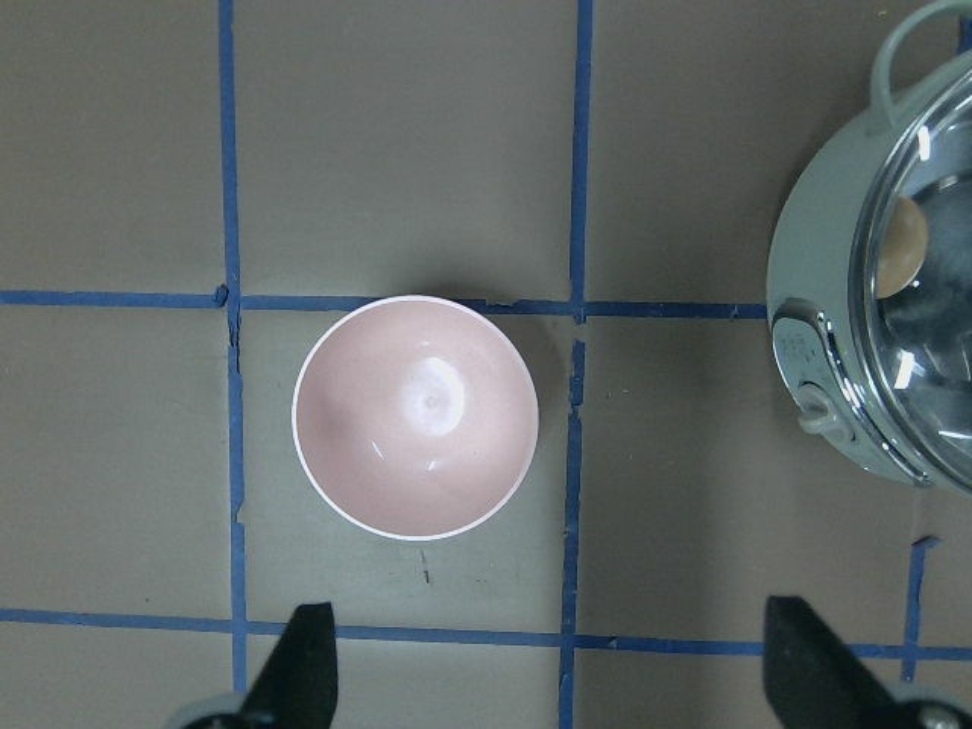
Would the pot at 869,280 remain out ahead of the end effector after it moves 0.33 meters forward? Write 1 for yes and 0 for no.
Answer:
0
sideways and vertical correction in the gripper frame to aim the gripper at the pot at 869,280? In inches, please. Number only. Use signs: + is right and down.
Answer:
+6.9, -3.2
